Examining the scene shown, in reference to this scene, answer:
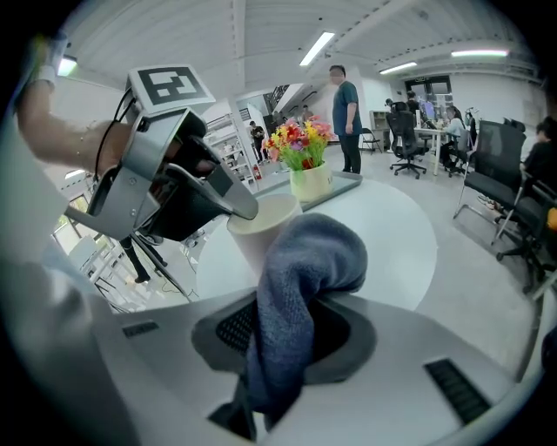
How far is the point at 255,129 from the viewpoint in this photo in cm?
369.3

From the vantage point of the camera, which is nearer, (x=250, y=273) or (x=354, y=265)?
(x=354, y=265)

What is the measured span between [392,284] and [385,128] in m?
4.913

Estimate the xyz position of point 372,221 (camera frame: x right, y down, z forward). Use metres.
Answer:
(0.155, 0.000, 0.199)

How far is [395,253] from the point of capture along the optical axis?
13.8cm

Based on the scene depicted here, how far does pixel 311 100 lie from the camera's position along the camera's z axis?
3.732 metres

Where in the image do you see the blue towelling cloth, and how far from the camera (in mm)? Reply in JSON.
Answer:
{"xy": [305, 262], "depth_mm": 76}

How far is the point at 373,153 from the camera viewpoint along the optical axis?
290.9 cm

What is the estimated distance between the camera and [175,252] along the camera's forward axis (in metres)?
1.693

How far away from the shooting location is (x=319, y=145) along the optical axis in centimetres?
25.1

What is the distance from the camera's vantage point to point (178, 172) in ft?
0.273

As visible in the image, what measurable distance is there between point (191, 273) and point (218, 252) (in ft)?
4.516

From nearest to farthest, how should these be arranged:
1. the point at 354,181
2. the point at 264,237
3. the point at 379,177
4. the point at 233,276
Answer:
the point at 264,237, the point at 233,276, the point at 354,181, the point at 379,177

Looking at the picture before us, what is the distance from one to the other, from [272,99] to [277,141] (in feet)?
19.634

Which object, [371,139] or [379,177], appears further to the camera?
[371,139]

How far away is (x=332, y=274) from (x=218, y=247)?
257 mm

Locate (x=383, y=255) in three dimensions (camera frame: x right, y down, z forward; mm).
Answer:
(131, 44, 144)

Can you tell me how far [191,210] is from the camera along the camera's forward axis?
11.6 cm
